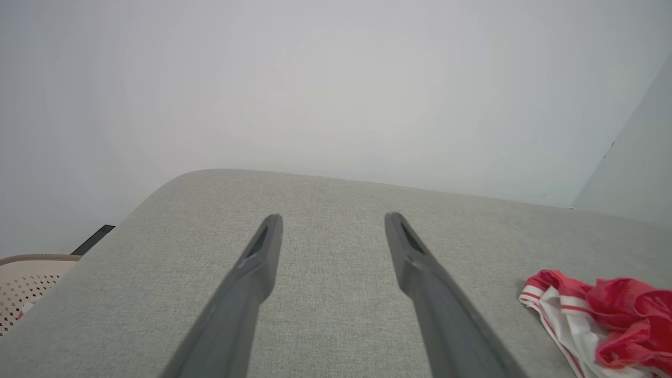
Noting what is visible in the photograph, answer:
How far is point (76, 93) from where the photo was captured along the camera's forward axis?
0.485m

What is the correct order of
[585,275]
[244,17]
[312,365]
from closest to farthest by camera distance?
1. [312,365]
2. [585,275]
3. [244,17]

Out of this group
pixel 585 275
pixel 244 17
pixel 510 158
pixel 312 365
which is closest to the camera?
pixel 312 365

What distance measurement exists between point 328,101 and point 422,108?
201 mm

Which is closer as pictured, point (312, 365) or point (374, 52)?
point (312, 365)

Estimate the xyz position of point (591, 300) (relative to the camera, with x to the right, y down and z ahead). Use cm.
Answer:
(25.1, 11.8, 23.2)

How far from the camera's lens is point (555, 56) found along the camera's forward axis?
0.495 m

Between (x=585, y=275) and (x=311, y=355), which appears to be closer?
(x=311, y=355)

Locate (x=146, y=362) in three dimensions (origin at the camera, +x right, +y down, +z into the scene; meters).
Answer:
(-0.142, 0.140, 0.186)

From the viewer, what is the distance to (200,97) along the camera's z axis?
1.694 feet

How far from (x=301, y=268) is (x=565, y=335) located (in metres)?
0.260

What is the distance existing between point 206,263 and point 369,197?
241 mm

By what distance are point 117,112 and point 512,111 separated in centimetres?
83.9

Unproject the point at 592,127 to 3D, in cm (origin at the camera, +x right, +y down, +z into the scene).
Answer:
(62.6, -12.5, 58.7)

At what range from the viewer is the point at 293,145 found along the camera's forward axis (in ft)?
1.918

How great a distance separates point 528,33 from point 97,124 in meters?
0.883

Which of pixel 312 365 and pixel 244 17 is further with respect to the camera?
pixel 244 17

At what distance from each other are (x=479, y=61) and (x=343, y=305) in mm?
518

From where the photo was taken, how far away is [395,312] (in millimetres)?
237

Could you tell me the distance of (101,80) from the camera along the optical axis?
479 millimetres

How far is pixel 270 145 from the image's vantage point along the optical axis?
0.580 metres

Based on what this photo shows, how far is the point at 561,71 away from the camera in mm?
512

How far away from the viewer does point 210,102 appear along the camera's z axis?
523 mm
